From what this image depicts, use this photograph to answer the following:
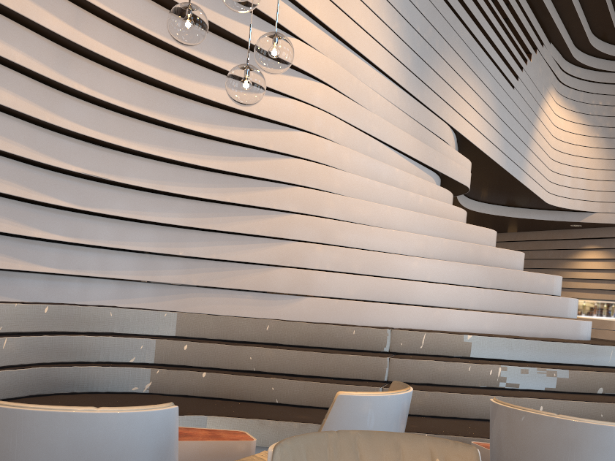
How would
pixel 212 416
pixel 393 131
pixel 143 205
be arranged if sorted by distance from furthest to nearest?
pixel 393 131 → pixel 143 205 → pixel 212 416

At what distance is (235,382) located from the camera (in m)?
4.00

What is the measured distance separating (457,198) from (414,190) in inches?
175

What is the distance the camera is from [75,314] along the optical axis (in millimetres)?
3823

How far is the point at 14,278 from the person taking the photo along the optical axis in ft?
11.6

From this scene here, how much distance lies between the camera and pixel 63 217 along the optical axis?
11.8ft

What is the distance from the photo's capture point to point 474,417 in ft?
13.2

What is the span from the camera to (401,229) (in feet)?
16.0

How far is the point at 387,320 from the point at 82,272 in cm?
202

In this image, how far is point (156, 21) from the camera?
346 centimetres

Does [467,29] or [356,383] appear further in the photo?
[467,29]

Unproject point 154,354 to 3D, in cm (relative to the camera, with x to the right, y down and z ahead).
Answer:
(-97, 79, 404)

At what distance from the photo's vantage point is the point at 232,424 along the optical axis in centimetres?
355

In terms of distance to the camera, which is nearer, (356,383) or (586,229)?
(356,383)

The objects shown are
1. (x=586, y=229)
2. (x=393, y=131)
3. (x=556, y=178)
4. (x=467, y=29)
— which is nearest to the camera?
(x=393, y=131)

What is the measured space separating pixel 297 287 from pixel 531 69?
632cm

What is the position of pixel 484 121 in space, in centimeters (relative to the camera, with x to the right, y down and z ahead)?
(201, -122, 744)

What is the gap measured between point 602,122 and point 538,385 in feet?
26.1

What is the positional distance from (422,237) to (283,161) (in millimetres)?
1297

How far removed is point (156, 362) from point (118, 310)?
1.31 feet

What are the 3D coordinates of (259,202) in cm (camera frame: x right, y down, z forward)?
(-31, -18, 418)

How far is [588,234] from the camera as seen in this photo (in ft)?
38.0

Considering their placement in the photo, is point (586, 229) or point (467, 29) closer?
point (467, 29)
